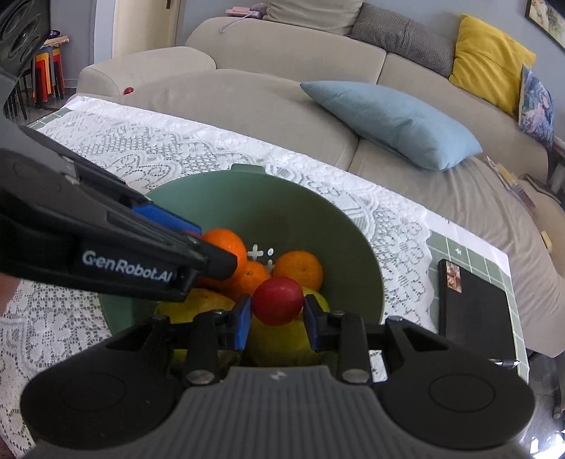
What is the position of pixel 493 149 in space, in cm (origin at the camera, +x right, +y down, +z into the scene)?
(95.9, -39.6, 84.2)

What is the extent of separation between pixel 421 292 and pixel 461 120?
39.77 inches

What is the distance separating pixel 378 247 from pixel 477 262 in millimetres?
210

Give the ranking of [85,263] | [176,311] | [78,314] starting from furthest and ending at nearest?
1. [78,314]
2. [176,311]
3. [85,263]

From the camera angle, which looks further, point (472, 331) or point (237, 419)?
point (472, 331)

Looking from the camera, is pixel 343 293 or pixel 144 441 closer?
pixel 144 441

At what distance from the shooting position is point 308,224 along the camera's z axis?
0.802ft

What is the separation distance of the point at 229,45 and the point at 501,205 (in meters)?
1.290

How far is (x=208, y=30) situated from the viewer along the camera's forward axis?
1.013 meters

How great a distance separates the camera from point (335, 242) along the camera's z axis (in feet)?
0.746

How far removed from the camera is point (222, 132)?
1.584ft

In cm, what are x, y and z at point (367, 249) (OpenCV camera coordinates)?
(6.9, 0.9, 20.0)

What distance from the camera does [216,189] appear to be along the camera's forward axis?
0.778 ft

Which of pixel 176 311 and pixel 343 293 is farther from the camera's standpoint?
pixel 343 293

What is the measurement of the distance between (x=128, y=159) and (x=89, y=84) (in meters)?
0.680

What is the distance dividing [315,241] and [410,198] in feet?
1.095

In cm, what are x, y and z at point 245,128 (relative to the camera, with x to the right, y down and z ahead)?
(-7.1, -23.2, 52.8)

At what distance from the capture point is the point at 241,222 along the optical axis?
0.861ft

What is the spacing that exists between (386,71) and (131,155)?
1047mm

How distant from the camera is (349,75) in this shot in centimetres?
94.2

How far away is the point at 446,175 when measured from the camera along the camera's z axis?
1.795 ft

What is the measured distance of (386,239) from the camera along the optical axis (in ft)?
1.129

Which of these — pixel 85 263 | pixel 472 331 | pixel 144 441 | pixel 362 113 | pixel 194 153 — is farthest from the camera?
pixel 362 113
